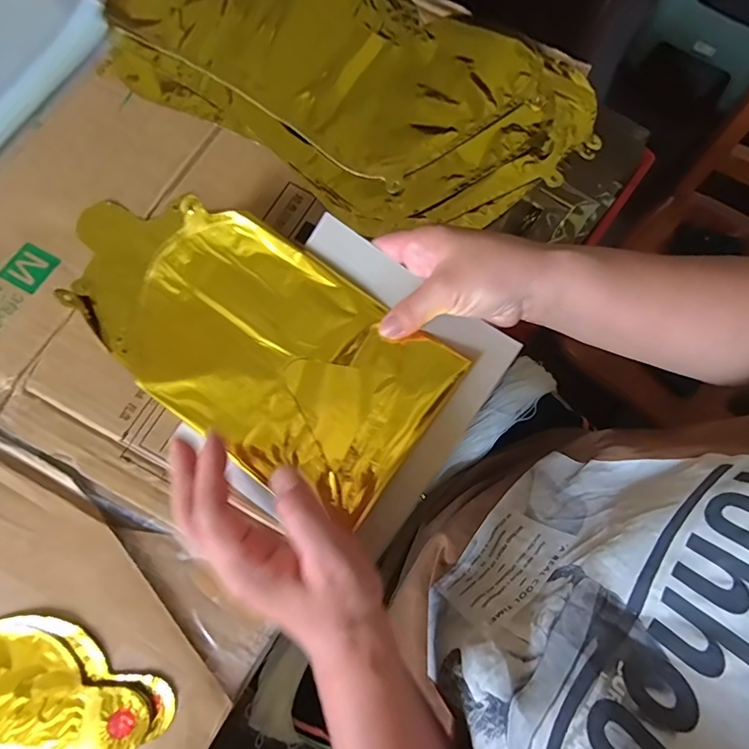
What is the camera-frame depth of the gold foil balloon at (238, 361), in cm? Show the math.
Edge pixels: (75, 225), (413, 447)
Actual size across the line of sight ≈ 28.0 cm
Apparent size = √((413 − 75)² + (447 − 225)²) = 404 px
Focal length ≈ 460 px
Depth = focal length × actual size / apparent size = 460 × 28.0 / 404 = 31.9 cm
